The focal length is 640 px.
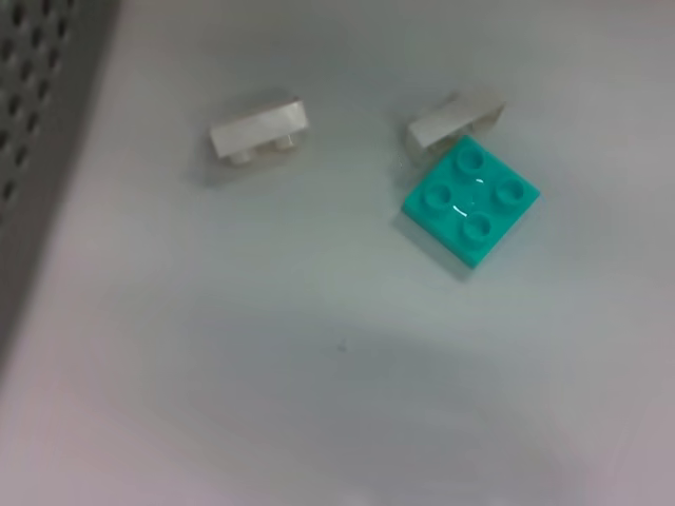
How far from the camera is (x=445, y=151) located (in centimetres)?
21.3

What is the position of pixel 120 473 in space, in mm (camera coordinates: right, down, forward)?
(-63, 65, 195)

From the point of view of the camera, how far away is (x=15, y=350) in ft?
0.666

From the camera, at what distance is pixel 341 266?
8.25 inches

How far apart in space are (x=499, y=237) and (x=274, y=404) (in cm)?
8.8

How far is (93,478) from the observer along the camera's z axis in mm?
195

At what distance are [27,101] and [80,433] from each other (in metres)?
0.099

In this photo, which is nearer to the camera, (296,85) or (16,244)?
(16,244)

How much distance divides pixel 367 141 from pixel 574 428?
11.3 cm

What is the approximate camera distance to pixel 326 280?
0.684 feet

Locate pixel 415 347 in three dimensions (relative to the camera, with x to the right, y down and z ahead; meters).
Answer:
(0.027, 0.028, 0.203)

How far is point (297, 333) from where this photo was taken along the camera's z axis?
0.205m

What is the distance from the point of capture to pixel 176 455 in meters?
0.196

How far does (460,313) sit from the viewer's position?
20.5 cm

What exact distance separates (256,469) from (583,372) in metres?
0.105

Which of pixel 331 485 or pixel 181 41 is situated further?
pixel 181 41

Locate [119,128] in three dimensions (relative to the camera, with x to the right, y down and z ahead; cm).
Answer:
(-7.2, -4.4, 22.2)

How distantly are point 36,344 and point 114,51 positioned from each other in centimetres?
10.4

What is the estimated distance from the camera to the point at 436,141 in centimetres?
20.5
